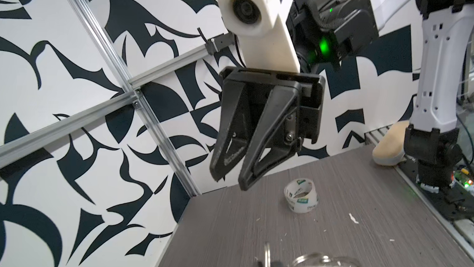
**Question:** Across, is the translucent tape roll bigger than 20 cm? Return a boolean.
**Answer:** False

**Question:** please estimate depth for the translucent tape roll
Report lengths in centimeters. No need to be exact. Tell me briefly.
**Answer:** Around 56 cm.

